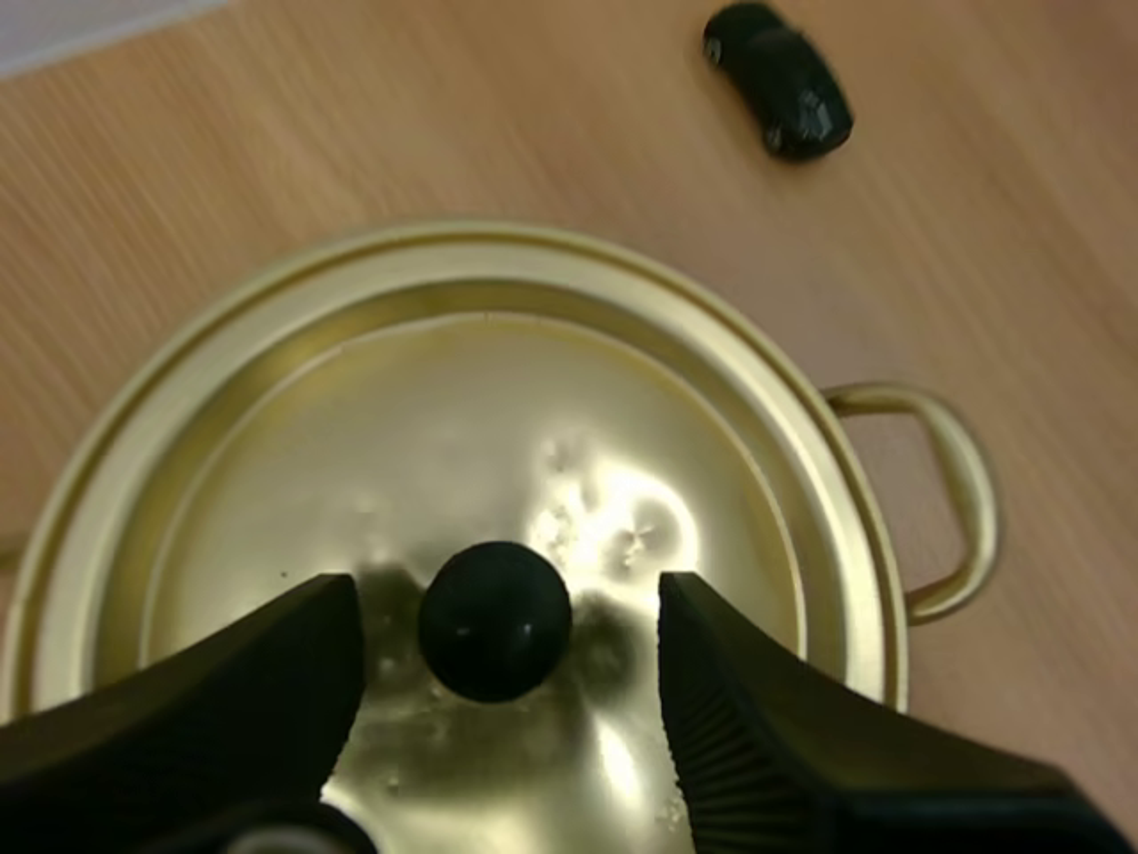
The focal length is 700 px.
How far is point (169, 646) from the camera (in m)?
0.13
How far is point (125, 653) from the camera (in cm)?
13.0
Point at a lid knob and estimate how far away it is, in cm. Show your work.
Position in the image: (495, 621)
Edge pixels: (450, 690), (540, 556)
Span in pixels = √((540 − 450)² + (690 − 556)²) = 161 px
Physical span ≈ 2.7 cm
Depth = focal length × physical span / span in pixels = 700 × 2.7 / 161 = 11.7 cm
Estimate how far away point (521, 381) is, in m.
0.15
